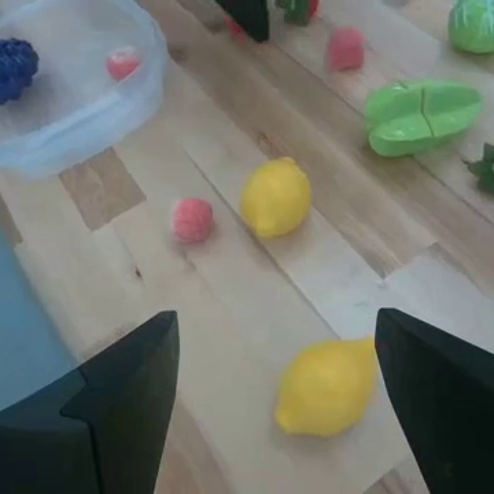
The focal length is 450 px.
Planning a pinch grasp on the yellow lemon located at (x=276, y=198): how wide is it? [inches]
About 1.8 in
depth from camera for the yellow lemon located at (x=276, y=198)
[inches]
About 10.4 in
